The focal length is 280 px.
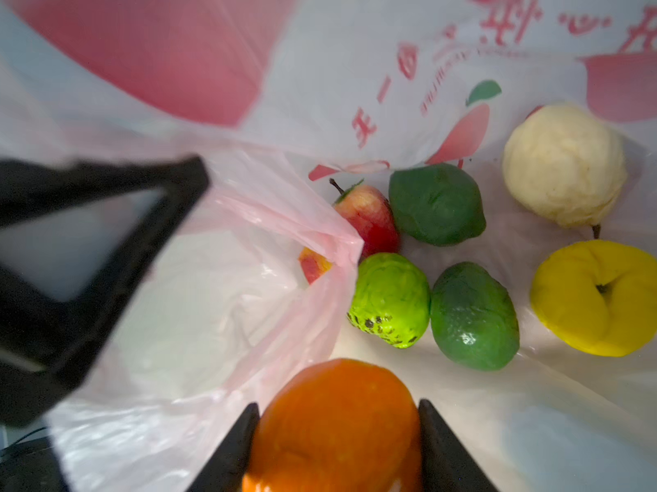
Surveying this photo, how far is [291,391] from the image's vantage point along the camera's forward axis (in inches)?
3.23

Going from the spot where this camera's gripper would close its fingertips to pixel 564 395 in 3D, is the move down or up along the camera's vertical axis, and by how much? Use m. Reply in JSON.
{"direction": "down", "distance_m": 0.051}

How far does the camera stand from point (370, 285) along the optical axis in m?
0.215

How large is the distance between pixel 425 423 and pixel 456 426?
193 millimetres

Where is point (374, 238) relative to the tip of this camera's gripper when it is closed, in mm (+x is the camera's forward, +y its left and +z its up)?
(152, -40, 60)

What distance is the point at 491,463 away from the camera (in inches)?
8.34

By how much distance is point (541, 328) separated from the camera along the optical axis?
0.213 meters

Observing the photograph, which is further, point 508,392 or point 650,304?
point 508,392

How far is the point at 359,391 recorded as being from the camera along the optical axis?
7.9 centimetres

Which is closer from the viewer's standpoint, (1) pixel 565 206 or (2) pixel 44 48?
(2) pixel 44 48

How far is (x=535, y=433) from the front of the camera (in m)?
0.203

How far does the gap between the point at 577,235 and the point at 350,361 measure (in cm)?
22.8

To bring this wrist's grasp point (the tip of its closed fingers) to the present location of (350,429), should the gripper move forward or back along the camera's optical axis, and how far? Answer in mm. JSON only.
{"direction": "back", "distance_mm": 21}

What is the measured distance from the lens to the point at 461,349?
0.197 meters

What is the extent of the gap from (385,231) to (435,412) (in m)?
0.172

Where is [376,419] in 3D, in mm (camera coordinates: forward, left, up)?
(74, -13, -44)

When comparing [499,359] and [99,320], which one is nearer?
[99,320]

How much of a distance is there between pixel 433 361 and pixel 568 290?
0.119m

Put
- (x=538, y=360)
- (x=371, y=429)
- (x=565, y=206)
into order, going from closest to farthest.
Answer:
(x=371, y=429), (x=565, y=206), (x=538, y=360)

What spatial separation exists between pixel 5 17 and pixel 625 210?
333 mm

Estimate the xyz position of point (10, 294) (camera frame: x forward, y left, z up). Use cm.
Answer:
(7.4, 8.4, -1.2)

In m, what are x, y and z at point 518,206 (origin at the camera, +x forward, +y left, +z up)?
(0.235, -0.163, 0.032)

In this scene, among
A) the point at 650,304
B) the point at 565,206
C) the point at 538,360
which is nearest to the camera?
the point at 650,304

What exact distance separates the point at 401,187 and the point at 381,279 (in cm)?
7.3

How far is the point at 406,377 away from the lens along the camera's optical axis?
0.825ft

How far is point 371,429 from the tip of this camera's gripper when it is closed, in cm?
2.4

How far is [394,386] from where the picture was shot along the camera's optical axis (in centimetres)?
8.2
